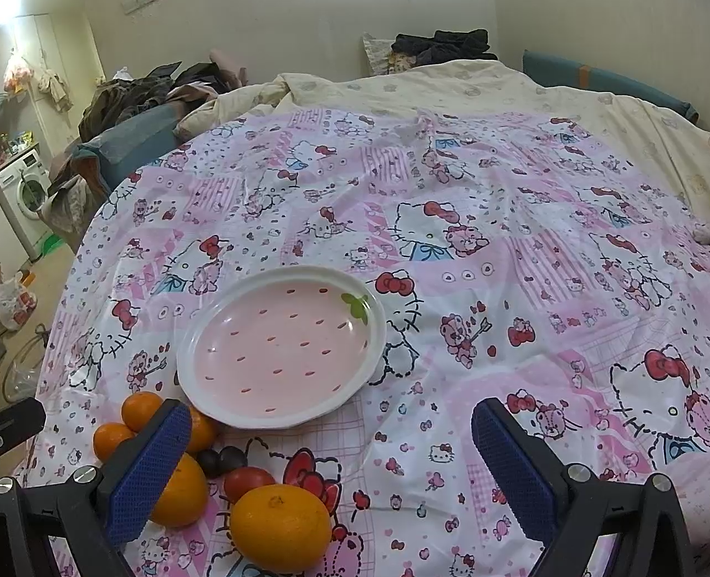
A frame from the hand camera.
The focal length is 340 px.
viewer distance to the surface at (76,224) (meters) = 0.669
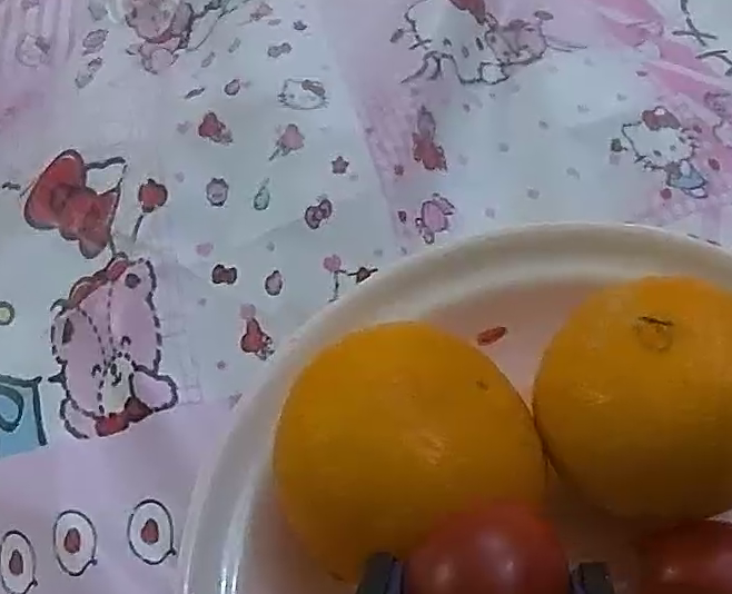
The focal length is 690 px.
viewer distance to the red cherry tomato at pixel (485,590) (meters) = 0.099
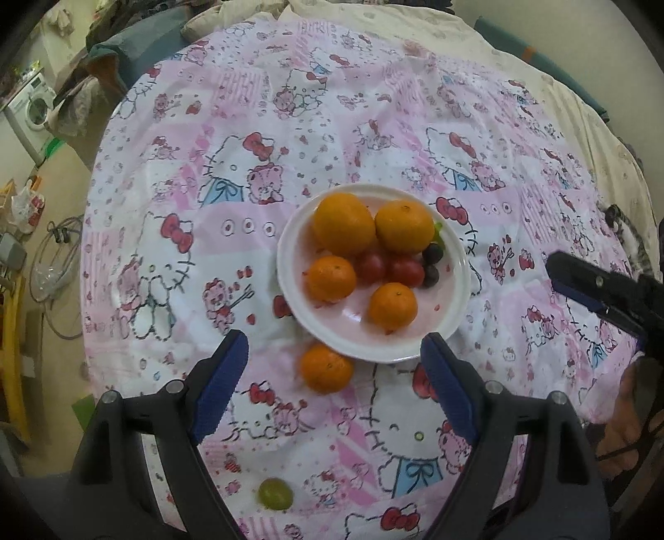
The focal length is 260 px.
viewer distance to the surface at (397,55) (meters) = 0.489
